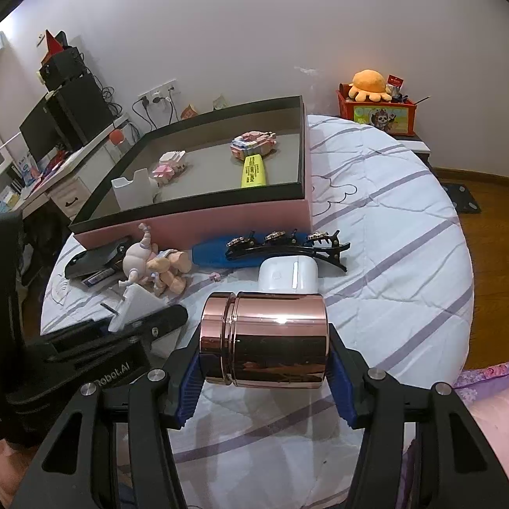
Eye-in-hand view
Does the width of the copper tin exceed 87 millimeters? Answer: No
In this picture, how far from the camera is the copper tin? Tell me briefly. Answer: Its depth is about 94 millimeters.
